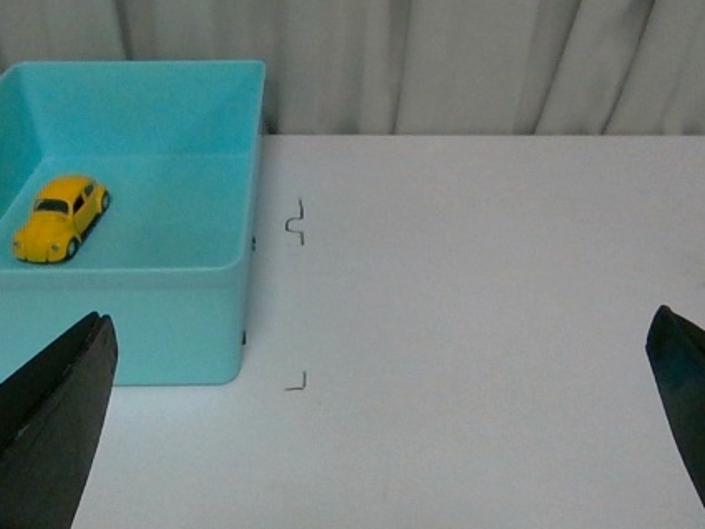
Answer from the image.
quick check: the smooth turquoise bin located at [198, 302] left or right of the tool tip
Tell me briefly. Left!
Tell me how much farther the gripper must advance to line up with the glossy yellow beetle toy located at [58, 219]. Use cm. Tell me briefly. About 33.9 cm along the axis.
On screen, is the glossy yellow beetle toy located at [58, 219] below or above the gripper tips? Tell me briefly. The glossy yellow beetle toy located at [58, 219] appears above the gripper tips in the image.
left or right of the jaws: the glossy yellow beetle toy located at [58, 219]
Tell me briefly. left
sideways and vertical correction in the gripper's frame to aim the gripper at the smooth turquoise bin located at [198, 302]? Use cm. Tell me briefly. Move 7.0 cm to the left and 16.9 cm down.
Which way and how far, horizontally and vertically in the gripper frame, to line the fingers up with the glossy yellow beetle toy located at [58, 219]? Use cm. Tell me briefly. Go 19.8 cm to the left and 20.6 cm down.
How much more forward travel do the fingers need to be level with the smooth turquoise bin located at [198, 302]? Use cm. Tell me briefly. About 20.1 cm, forward only.
